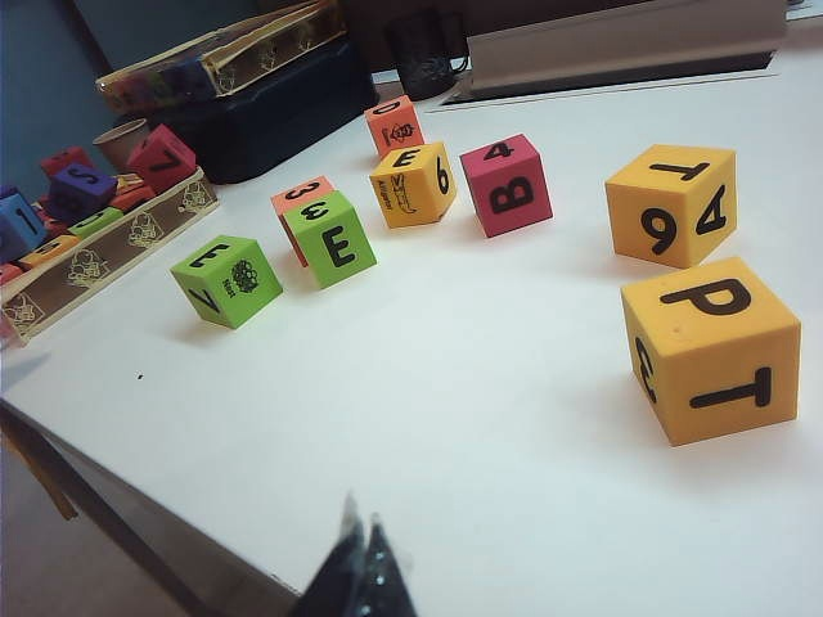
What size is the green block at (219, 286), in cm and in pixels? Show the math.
True size ≈ 6.7 cm
Endpoints: (193, 304), (264, 257)
Size in the image = √((264 − 193)² + (304 − 257)²) = 85 px
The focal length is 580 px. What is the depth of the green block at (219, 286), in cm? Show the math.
Distance from the camera = focal length × true size ÷ size in the image = 580 × 6.7 ÷ 85 = 45.7 cm
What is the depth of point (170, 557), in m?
1.119
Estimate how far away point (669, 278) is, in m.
0.254
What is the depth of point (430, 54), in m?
0.790
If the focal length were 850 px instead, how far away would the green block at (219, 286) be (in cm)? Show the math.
Distance from the camera = focal length × true size ÷ size in the image = 850 × 6.7 ÷ 85 = 67.0 cm
